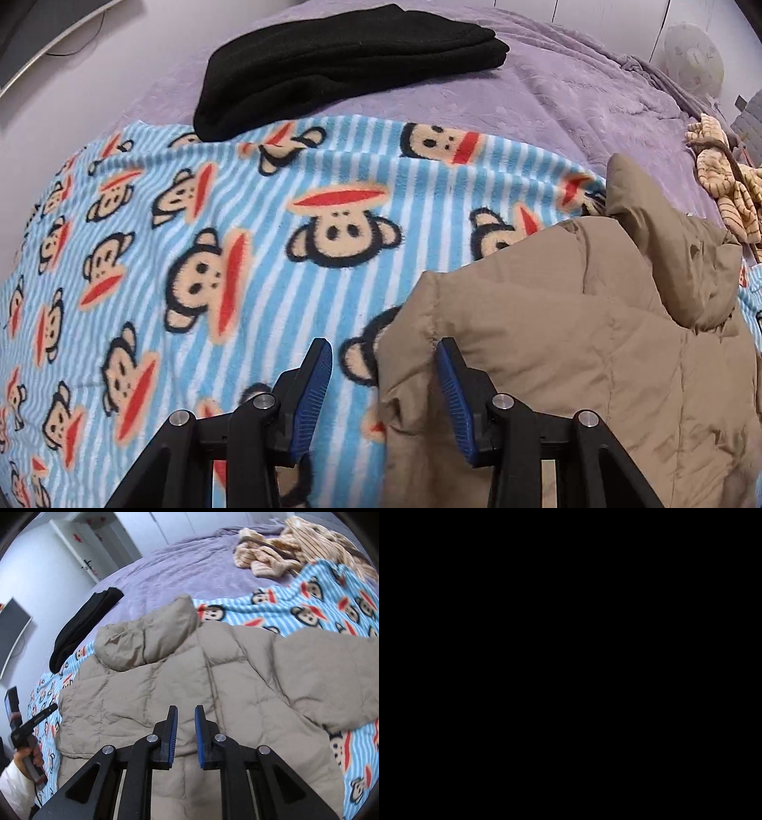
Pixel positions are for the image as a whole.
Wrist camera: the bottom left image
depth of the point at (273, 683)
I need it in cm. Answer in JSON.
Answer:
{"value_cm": 16.7}
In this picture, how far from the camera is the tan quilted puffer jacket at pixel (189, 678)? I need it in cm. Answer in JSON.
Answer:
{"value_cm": 20.5}
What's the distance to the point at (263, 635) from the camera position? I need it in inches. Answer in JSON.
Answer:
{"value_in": 8.2}
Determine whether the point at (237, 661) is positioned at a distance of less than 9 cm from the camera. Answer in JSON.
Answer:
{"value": false}
